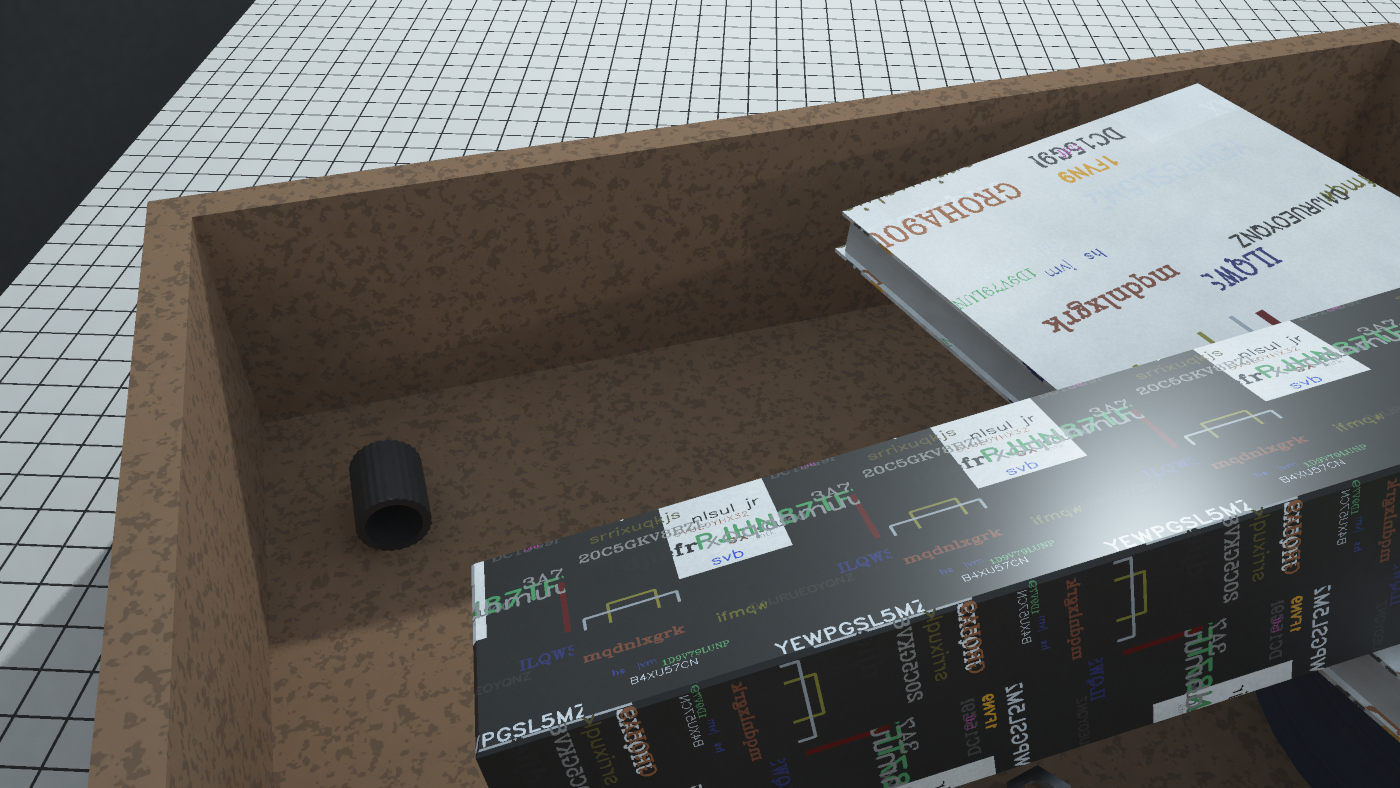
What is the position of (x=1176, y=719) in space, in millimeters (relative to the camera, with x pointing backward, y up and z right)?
(-262, -76, 111)

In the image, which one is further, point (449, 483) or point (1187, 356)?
point (449, 483)

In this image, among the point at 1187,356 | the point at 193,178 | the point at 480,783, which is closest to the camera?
the point at 1187,356

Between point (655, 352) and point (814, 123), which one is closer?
point (814, 123)

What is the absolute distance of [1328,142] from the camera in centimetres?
39.6

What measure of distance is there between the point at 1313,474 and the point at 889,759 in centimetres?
8.1

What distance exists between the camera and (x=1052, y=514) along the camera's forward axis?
0.602 ft

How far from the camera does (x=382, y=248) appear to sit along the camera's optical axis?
0.310m

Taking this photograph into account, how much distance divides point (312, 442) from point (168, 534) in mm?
124

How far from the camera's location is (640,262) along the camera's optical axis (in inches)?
13.36

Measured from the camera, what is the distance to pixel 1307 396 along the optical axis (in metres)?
0.196

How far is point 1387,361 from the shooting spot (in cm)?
20.0

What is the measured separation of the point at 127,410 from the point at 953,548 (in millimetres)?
169

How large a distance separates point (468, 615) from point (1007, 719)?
5.79 inches

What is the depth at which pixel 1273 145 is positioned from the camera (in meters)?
0.316

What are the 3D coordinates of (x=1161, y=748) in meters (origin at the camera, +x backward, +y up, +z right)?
(-0.256, -0.081, 0.105)

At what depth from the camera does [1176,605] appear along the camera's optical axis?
0.587 feet
